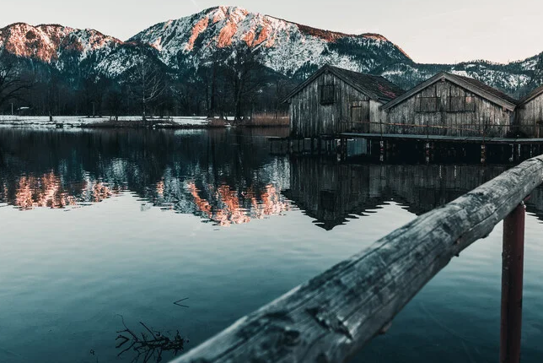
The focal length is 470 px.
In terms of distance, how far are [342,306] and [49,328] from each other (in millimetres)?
7716

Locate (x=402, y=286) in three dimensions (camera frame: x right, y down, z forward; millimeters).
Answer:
(412, 328, 1454)

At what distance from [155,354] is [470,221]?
5768 millimetres

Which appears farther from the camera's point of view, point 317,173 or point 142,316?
point 317,173

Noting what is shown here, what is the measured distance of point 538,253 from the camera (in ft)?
34.2

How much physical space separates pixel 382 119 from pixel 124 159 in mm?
18864

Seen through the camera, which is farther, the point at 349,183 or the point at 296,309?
the point at 349,183

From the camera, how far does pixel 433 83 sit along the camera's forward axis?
32771mm

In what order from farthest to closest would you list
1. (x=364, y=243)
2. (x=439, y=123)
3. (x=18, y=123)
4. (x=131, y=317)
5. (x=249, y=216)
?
1. (x=18, y=123)
2. (x=439, y=123)
3. (x=249, y=216)
4. (x=364, y=243)
5. (x=131, y=317)

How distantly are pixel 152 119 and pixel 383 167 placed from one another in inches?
2384

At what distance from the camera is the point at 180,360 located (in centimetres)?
95

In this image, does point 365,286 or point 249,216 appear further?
point 249,216

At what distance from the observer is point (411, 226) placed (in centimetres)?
172

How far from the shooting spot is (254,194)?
64.2 feet

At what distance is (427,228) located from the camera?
1.73 meters

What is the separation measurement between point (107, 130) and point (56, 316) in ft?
209

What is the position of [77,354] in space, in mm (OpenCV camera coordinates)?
(-2612, 2345, 6954)

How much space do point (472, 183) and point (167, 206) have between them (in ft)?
44.0

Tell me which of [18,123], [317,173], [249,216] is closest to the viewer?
[249,216]

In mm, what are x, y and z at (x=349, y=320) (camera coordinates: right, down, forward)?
(201, 352, 1203)

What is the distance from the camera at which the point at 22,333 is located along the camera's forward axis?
25.3 feet

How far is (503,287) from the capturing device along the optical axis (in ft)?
8.52

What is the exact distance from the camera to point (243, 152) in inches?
1450
